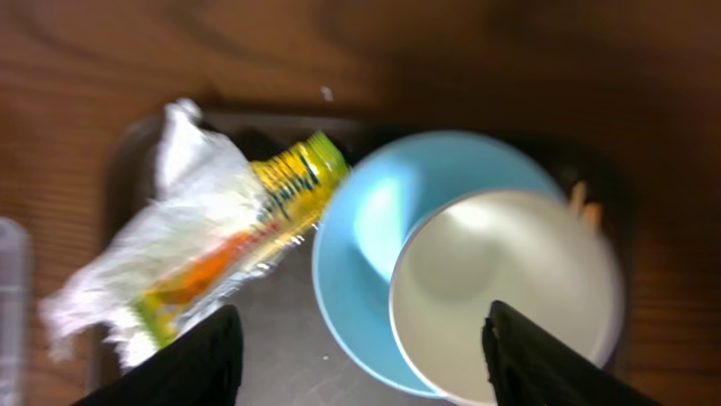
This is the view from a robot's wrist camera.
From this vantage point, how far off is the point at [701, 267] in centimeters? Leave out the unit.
20.5
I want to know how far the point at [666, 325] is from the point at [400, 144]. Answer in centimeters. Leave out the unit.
18.7
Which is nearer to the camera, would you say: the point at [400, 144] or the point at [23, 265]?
point at [400, 144]
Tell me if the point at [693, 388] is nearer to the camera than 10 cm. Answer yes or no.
No.
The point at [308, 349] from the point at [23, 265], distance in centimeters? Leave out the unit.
19.0
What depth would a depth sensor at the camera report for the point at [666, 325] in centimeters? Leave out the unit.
20.6
